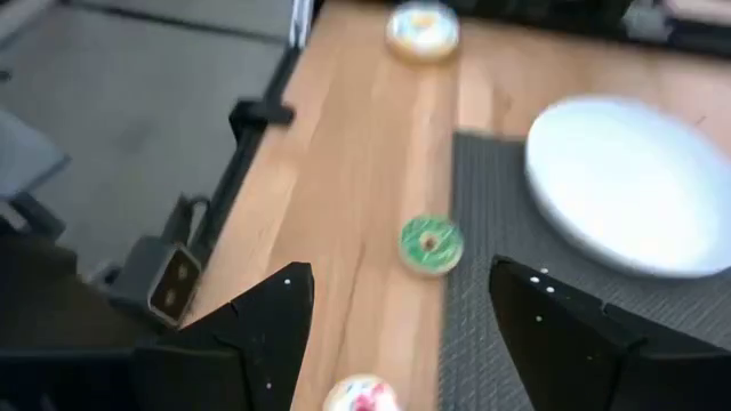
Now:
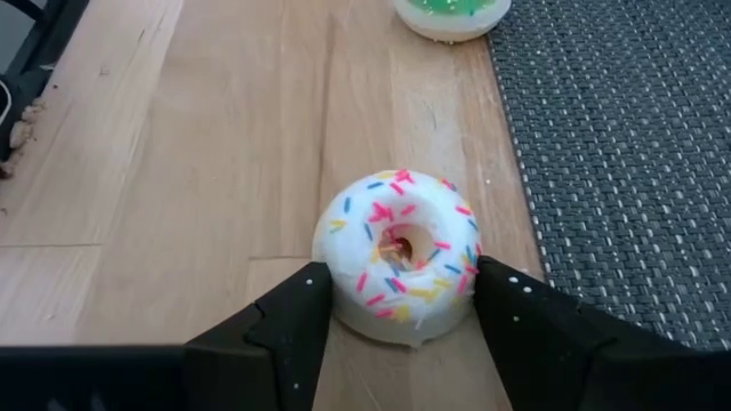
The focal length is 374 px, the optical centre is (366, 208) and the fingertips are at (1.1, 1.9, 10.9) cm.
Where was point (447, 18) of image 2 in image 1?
[421, 266]
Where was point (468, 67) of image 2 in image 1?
[429, 293]
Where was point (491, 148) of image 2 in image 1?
[429, 344]
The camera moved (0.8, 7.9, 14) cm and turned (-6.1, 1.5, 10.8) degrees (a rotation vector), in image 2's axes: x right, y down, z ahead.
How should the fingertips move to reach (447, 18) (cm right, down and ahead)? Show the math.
Match in image 1: (421, 266)
Lens distortion: small
With the camera's turn undone = (421, 266) rotated by (6.1, -1.5, -10.8) degrees = (417, 216)
Parallax in y = 216 − 18 = 198 px
Pixels from centre = 216 − 208 = 8 px
Depth = (focal length × move down − pixels from centre × move ahead) / parallax = (374 × 7.9 − 8 × 14) / 198 = (2954.6 − 112) / 198 = 2842.6 / 198 = 14.4 cm
Right of the camera = (x − centre x) × depth / focal length = (447 − 366) × 14.4 / 374 = 3.1 cm
Down from the camera = (y − centre y) × depth / focal length = (18 − 208) × 14.4 / 374 = -7.3 cm
Offset = (right, down, depth) − fingertips = (3.1, -7.3, 14.4) − (1.1, 1.9, 10.9) = (2.0, -9.2, 3.5) cm
If I closed now, would that point be between the fingertips? no
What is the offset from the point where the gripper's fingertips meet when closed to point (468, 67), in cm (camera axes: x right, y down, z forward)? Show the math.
Match in image 1: (429, 293)
Lens distortion: small
With the camera's turn undone = (429, 293) rotated by (6.1, -1.5, -10.8) degrees = (429, 240)
Parallax in y = 240 − 67 = 173 px
Pixels from centre = 240 − 208 = 32 px
Depth = (focal length × move down − pixels from centre × move ahead) / parallax = (374 × 7.9 − 32 × 14) / 173 = (2954.6 − 448) / 173 = 2506.6 / 173 = 14.5 cm
Right of the camera = (x − centre x) × depth / focal length = (468 − 366) × 14.5 / 374 = 4.0 cm
Down from the camera = (y − centre y) × depth / focal length = (67 − 208) × 14.5 / 374 = -5.5 cm
Offset = (right, down, depth) − fingertips = (4.0, -5.5, 14.5) − (1.1, 1.9, 10.9) = (2.9, -7.4, 3.6) cm
If I closed now, would that point be between the fingertips? no
